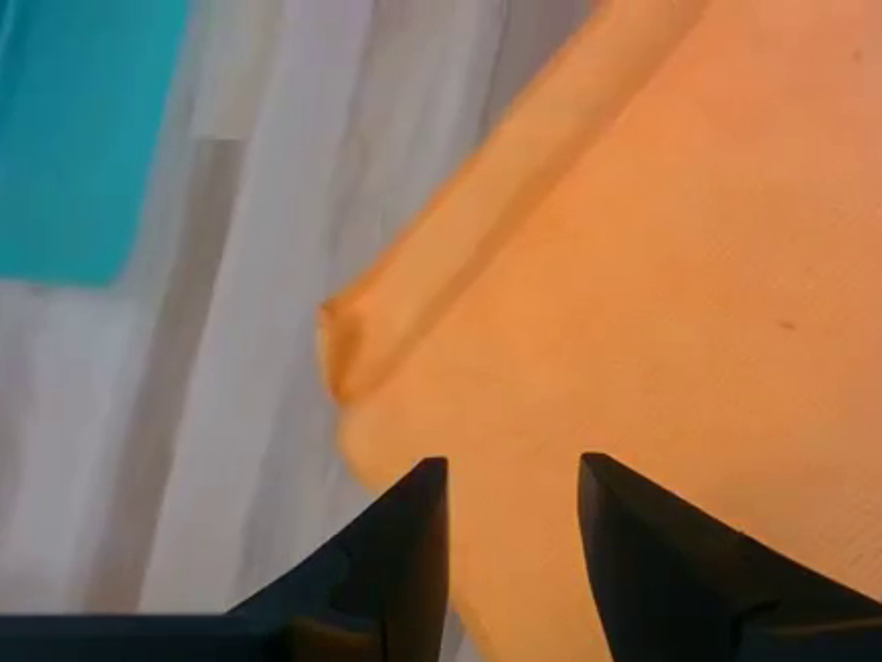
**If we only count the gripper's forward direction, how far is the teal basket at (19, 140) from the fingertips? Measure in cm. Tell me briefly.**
Approximately 14.6 centimetres.

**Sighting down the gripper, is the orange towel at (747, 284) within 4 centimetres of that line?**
no

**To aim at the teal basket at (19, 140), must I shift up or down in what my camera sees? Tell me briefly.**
Shift up, then it points at the teal basket at (19, 140).

